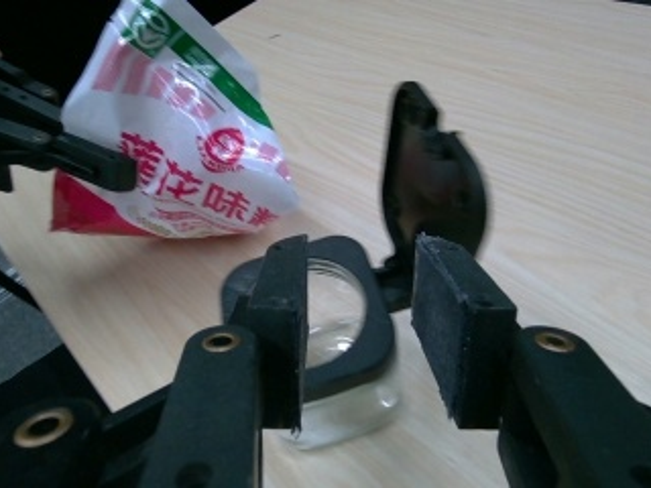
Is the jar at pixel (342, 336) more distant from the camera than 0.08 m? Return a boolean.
true
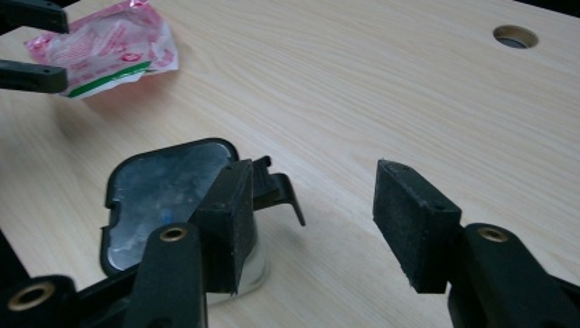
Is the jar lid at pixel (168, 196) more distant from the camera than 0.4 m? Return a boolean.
false
